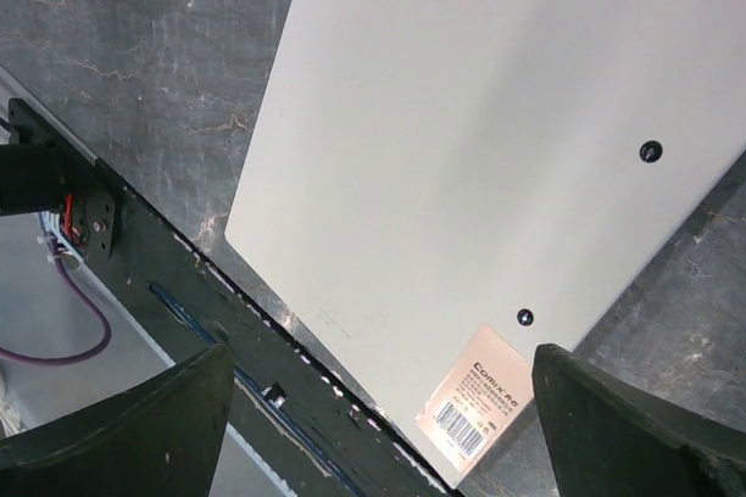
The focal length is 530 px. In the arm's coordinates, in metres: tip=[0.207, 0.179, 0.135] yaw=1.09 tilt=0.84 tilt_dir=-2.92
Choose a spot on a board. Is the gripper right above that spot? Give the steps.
Board: pixel (532, 158)
Going straight down, the gripper lands at: (529, 275)
Gap right in the picture ≈ -0.004 m
Gap up in the picture ≈ 0.051 m
Picture right, in the arm's axes = (cos(yaw), sin(yaw)) = (cos(1.09), sin(1.09)) = (0.462, 0.887)
Picture up, in the arm's axes = (-sin(yaw), cos(yaw)) = (-0.887, 0.462)
Move = gap right · picture right + gap up · picture up = -0.004 · (0.462, 0.887) + 0.051 · (-0.887, 0.462) = (-0.047, 0.020) m
Goal = tip + move = (0.207, 0.179) + (-0.047, 0.020) = (0.160, 0.199) m
Length of the move = √((-0.047)² + 0.020²) = 0.051 m
Lined up (within 0.02 m)? 0.051 ≥ 0.02, so no
